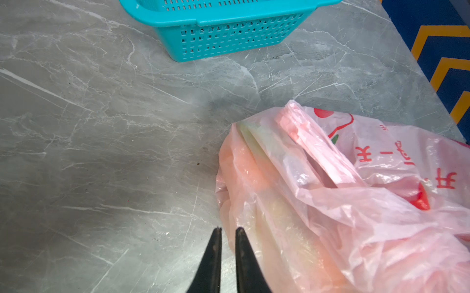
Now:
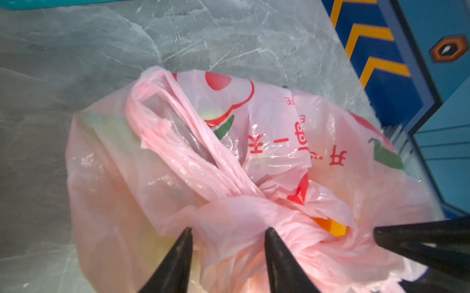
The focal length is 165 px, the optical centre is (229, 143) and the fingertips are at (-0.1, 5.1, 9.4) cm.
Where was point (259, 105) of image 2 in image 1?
[359, 127]
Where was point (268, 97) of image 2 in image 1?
[366, 123]
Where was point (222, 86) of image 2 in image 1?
[327, 115]
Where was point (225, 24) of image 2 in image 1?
[307, 64]
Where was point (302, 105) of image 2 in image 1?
[395, 132]
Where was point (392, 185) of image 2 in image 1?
out of view
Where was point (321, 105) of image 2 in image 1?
[416, 133]
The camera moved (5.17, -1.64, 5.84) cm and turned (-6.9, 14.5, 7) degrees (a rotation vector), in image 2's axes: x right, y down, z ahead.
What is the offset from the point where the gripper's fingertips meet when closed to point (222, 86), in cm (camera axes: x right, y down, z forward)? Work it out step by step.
In image 1: (327, 115)
Lens distortion: small
Without the rotation = (327, 115) rotated by (6.9, -14.5, -7) degrees = (274, 89)
Parallax in x = 274 - 222 = 52 px
Pixels from centre = 274 - 229 = 45 px
Depth = (focal length * move right - pixels from centre * move ahead) / parallax = (165 * 5.17 - 45 * 5.84) / 52 = (853.05 - 262.8) / 52 = 590.25 / 52 = 11.4 cm
Right of the camera: about -0.4 cm
Down from the camera: about -3.7 cm
Offset = (right, down, depth) - fingertips = (-0.4, -3.7, 11.4) - (-0.1, 5.1, 9.4) = (-0.3, -8.8, 2.0) cm
Between the fingers? no
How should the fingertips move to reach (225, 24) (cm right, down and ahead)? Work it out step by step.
In image 1: (307, 64)
Lens distortion: small
Without the rotation = (307, 64) rotated by (6.9, -14.5, -7) degrees = (253, 39)
Parallax in x = 253 - 225 = 28 px
Pixels from centre = 253 - 229 = 24 px
Depth = (focal length * move right - pixels from centre * move ahead) / parallax = (165 * 5.17 - 24 * 5.84) / 28 = (853.05 - 140.16) / 28 = 712.89 / 28 = 25.5 cm
Right of the camera: about -0.5 cm
Down from the camera: about -17.3 cm
Offset = (right, down, depth) - fingertips = (-0.5, -17.3, 25.5) - (-0.1, 5.1, 9.4) = (-0.4, -22.4, 16.1) cm
Between the fingers? no
